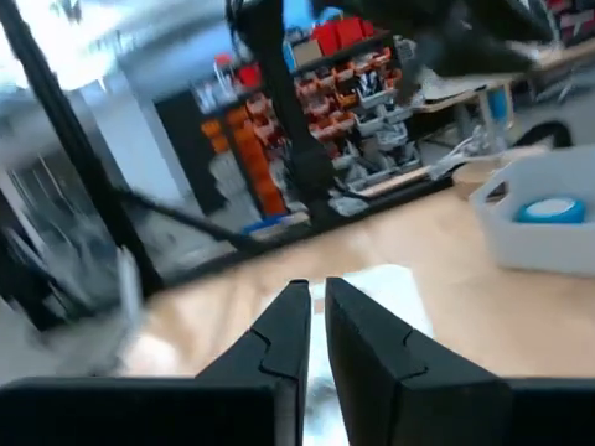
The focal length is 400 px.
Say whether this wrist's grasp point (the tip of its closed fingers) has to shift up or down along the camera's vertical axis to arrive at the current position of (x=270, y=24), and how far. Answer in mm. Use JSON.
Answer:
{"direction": "up", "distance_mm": 319}

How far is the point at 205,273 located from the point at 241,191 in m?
2.402

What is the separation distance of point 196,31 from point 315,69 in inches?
52.33

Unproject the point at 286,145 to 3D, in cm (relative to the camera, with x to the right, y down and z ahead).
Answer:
(-1.8, -13.0, 68.3)

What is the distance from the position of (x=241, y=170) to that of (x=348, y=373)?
3060 millimetres

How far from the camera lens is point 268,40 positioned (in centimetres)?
61.6

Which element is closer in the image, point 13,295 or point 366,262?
point 366,262

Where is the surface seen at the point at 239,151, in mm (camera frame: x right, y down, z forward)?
(-435, -534, 3021)

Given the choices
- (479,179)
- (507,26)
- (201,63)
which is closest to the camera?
(507,26)

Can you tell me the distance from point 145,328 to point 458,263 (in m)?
0.495

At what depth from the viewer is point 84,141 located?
695mm

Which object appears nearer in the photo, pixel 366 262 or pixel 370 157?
pixel 366 262

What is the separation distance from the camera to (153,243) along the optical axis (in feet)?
2.584

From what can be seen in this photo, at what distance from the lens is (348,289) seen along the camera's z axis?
0.318 feet

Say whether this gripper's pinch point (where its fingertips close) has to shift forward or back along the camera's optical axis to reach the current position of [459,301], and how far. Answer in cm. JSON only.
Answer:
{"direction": "forward", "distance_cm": 31.3}

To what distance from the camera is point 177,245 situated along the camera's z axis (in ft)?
2.622

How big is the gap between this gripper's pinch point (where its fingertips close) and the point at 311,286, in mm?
457

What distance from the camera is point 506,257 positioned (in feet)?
1.427

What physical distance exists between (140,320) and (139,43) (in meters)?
3.249

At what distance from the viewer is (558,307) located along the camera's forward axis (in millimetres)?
362

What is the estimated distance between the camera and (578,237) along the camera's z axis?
36.9 cm

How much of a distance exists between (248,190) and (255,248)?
238.3 cm

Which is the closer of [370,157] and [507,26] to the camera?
[507,26]

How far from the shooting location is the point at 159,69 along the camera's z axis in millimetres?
3320

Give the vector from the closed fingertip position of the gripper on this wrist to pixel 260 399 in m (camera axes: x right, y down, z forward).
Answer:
(-0.008, -0.004, -0.074)

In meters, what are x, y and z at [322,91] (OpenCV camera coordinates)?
(0.155, -0.816, 2.517)

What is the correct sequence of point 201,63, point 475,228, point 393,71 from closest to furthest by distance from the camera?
point 475,228, point 393,71, point 201,63
